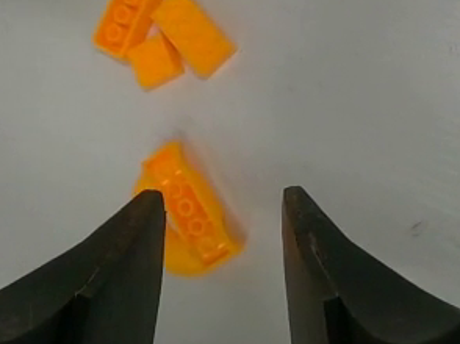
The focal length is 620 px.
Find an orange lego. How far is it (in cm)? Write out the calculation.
Position in the image: (183, 22)
Opposite edges: (163, 1), (221, 65)
Size in pixels = √((221 − 163)² + (65 − 1)²) = 86 px
Physical size ≈ 3.4 cm
Depth = focal length × physical size ÷ size in pixels = 620 × 3.4 ÷ 86 = 24.5 cm
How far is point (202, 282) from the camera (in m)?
0.24
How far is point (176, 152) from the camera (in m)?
0.23
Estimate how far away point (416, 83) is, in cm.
20.9
